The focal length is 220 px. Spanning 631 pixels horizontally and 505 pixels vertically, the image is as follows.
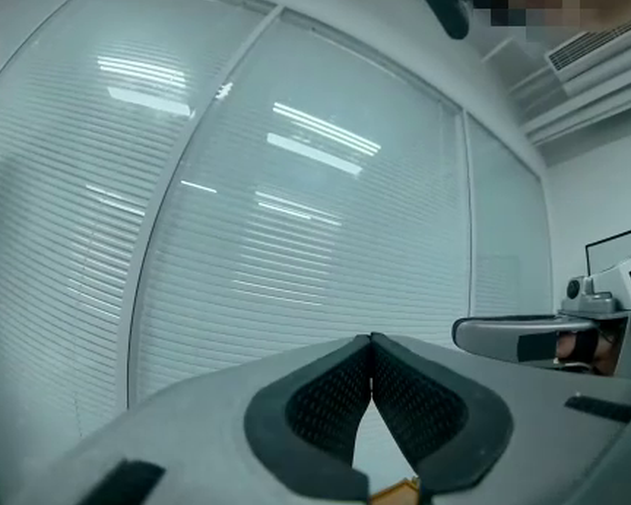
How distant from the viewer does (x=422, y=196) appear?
754 millimetres

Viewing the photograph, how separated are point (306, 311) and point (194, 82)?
0.75 meters

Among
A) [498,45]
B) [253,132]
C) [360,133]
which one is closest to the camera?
[253,132]

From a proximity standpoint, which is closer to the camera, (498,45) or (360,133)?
(360,133)

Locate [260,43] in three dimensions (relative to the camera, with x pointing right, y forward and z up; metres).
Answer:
(-0.242, 0.613, 0.752)

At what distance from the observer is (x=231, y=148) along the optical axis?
1.866 ft

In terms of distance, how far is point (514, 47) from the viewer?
2.930 feet

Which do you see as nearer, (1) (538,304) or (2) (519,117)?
(1) (538,304)

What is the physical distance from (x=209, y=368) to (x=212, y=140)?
1.913 ft

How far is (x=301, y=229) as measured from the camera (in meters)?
0.61

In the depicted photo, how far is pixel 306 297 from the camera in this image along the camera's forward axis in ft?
1.96

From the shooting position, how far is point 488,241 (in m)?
0.84

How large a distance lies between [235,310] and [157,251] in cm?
23.5

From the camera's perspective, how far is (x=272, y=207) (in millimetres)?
592

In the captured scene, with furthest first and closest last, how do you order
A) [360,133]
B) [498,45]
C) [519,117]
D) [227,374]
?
[519,117]
[498,45]
[360,133]
[227,374]

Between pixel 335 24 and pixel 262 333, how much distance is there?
1.24 meters

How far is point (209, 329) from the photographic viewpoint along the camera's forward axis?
52.4cm

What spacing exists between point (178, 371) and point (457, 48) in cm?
234.8

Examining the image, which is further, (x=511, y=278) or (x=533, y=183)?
(x=533, y=183)

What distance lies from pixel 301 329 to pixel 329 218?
0.32 metres

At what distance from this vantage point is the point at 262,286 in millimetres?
569

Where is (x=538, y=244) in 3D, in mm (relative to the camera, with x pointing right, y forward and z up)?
(1466, 1024, 9)

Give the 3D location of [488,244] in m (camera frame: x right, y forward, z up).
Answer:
(0.796, 0.833, 0.019)
